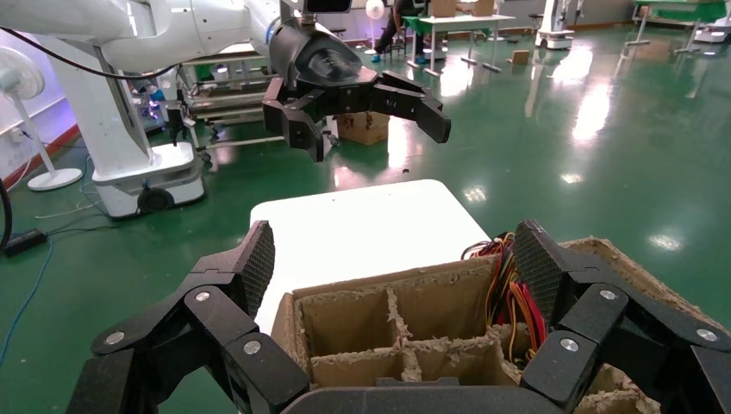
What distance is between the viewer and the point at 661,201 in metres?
1.727

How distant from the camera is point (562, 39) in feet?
14.581

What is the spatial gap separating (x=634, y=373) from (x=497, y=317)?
36.8cm

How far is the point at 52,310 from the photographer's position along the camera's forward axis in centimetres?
129.2

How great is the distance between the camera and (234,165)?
7.287 feet

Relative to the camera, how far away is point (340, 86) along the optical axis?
12.89 inches

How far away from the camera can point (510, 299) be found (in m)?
0.386

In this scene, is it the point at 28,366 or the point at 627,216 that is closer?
the point at 28,366

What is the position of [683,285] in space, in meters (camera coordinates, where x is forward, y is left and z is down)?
(1.293, -1.095, 0.260)

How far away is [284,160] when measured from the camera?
2.246 metres

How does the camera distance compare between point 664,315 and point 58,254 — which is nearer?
point 664,315

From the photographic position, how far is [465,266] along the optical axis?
43.2 centimetres

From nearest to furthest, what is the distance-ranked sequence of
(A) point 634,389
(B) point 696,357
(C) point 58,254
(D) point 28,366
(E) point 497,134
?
1. (B) point 696,357
2. (A) point 634,389
3. (D) point 28,366
4. (C) point 58,254
5. (E) point 497,134

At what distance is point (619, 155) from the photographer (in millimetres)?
2121

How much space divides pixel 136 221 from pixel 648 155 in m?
2.718

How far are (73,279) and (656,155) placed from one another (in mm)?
2896

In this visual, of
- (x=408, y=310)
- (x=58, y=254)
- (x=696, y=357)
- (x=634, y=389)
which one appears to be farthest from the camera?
(x=58, y=254)

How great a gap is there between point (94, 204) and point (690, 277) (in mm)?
2604

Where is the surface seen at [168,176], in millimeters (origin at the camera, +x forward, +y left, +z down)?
(1750, 933, -163)

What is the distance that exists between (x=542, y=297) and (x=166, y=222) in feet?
6.197

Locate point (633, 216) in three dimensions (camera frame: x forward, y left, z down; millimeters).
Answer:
(1646, -1171, 22)

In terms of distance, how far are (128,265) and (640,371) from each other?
173.4 centimetres

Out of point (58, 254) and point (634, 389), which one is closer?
point (634, 389)
